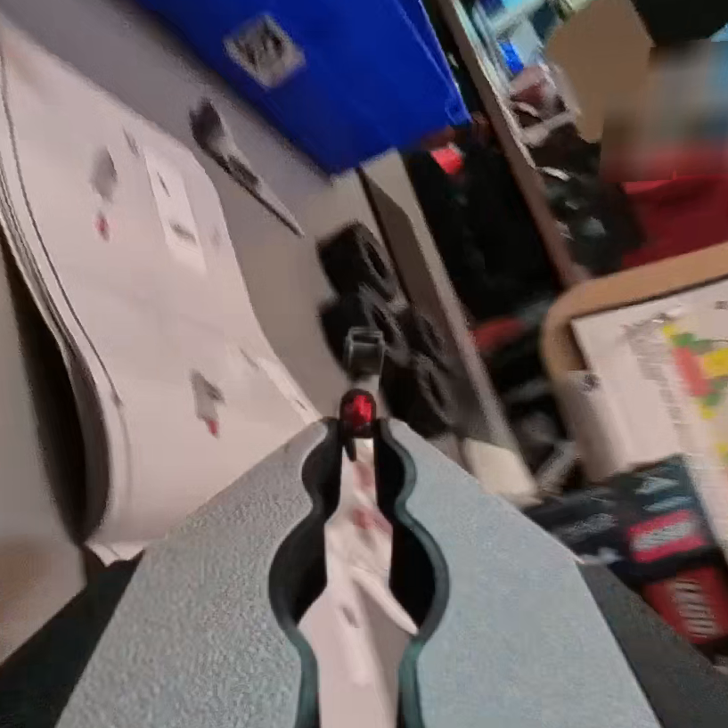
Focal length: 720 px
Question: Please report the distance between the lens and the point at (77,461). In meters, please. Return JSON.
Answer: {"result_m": 0.200}

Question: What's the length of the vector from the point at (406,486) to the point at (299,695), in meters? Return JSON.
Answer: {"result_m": 0.045}

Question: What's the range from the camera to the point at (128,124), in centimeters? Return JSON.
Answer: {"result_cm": 31.6}

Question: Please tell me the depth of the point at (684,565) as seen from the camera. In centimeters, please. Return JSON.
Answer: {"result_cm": 30.7}

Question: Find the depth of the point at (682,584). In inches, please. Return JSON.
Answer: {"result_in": 12.0}

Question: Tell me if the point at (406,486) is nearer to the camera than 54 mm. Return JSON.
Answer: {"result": false}

